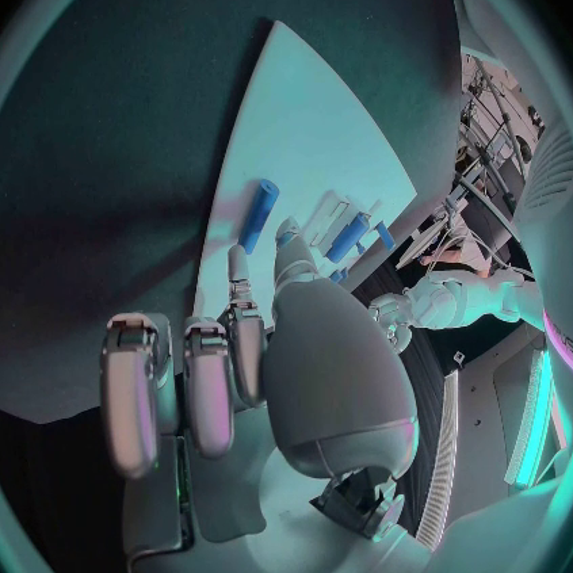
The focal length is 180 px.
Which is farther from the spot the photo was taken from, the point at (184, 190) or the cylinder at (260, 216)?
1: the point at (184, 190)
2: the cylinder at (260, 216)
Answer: 2
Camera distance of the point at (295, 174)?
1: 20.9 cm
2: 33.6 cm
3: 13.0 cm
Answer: 3
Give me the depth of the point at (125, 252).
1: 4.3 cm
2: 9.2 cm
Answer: 2
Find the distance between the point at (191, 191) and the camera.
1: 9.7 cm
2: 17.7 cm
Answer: 1
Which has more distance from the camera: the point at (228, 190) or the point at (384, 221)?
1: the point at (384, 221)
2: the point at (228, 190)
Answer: 1
